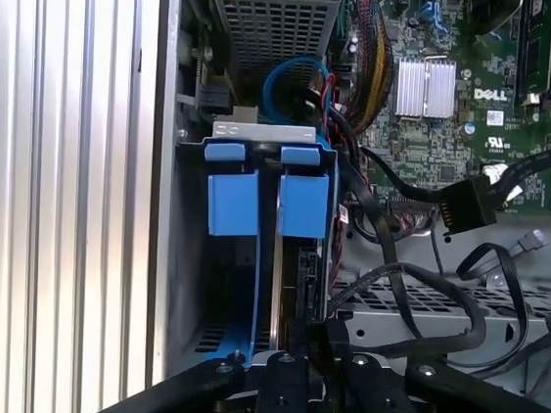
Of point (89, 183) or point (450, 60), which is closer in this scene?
point (450, 60)

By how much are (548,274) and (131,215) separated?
0.351 metres

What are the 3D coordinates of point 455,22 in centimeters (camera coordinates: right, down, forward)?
(13.9, -14.2, 29.7)

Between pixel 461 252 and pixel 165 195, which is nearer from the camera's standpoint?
pixel 165 195

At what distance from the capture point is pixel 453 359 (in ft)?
0.717

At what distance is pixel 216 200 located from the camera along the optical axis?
0.546 feet

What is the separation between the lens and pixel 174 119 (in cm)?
15.6

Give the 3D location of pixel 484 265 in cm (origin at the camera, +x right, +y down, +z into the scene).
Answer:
(16.8, 4.8, 30.4)

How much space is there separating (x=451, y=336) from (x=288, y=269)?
0.107 metres

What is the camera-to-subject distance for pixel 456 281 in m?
0.293

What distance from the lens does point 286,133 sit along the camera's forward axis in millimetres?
166

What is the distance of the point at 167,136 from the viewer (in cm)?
15.4

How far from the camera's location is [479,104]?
0.979 ft

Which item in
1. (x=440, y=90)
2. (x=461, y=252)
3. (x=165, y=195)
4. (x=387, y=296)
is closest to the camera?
(x=165, y=195)

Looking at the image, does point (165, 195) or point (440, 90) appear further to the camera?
point (440, 90)

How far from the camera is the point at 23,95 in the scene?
1.067 ft

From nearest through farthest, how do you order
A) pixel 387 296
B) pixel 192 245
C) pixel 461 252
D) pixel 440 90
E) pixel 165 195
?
pixel 165 195 → pixel 192 245 → pixel 387 296 → pixel 440 90 → pixel 461 252

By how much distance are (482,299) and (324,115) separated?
17.4 centimetres

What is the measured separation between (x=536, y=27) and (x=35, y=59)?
39.4 cm

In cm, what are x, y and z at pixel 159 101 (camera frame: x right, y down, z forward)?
(-4.6, -4.2, 15.5)

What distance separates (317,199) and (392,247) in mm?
69

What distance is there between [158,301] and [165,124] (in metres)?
0.071

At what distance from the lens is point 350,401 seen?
102 millimetres
